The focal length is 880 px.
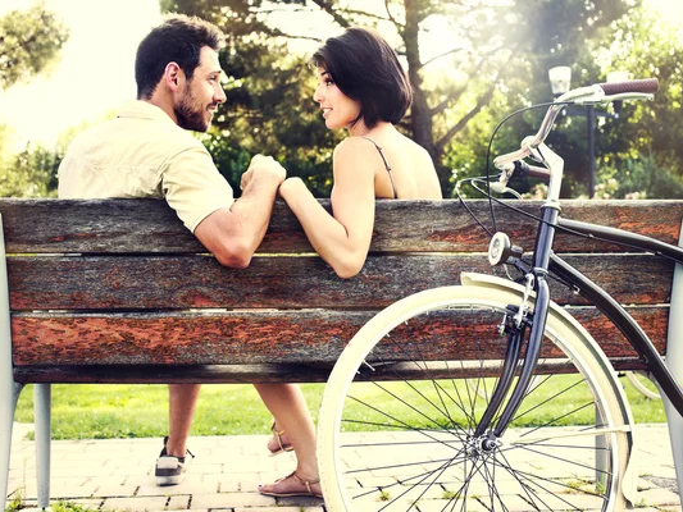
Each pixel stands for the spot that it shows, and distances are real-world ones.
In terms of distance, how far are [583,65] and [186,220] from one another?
19824 millimetres

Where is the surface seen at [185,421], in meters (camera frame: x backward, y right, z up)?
(-3.38, -0.60, -0.64)

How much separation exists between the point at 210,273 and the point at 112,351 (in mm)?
355

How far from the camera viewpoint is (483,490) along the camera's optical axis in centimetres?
342

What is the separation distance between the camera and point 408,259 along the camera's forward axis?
2534mm

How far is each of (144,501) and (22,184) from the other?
82.8ft

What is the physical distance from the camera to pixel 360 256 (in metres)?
2.46

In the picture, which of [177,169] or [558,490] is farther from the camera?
[558,490]

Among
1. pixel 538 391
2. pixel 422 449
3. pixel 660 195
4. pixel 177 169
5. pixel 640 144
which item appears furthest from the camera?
pixel 640 144

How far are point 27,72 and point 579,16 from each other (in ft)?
39.3

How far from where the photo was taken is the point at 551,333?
2304 millimetres

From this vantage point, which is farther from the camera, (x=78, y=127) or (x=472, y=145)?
(x=78, y=127)

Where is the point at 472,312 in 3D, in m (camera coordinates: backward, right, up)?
(-2.57, 0.38, -0.17)

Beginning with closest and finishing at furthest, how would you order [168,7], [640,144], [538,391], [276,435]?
[276,435]
[538,391]
[168,7]
[640,144]

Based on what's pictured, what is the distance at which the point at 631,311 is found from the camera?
2678 millimetres

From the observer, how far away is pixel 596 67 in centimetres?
2197

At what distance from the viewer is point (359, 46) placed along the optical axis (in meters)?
3.10

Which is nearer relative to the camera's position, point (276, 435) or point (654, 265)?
point (654, 265)

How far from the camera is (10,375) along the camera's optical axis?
2469mm

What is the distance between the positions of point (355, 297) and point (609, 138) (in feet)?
87.5

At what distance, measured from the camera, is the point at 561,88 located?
11.3 metres

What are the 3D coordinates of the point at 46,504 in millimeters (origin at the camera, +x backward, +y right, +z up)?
(-3162, -1063, -899)

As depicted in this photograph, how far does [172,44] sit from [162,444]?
217 cm
